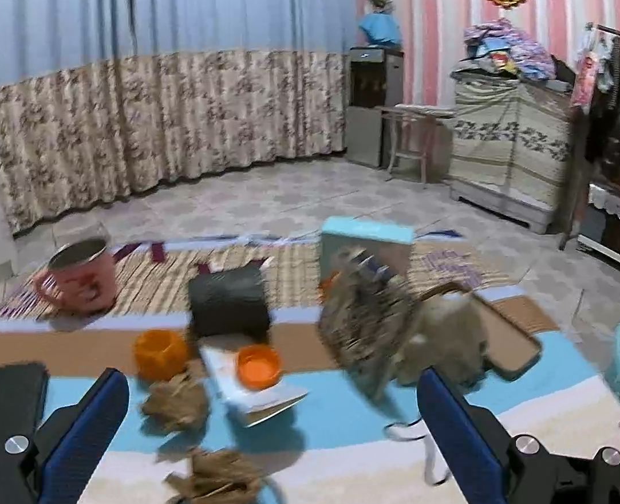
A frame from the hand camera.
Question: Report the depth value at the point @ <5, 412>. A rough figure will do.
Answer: about 19 cm

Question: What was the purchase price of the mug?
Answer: The price of the mug cannot be determined from the photo.

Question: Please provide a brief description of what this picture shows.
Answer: A gripper is positioned before a striped cloth bearing a mug, a box, crumpled brown paper, orange items and pouch-like objects, in a tiled room with long curtains.

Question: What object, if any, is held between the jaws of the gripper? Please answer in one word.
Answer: Nothing

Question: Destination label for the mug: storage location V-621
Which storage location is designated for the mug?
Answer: Storage location V-621

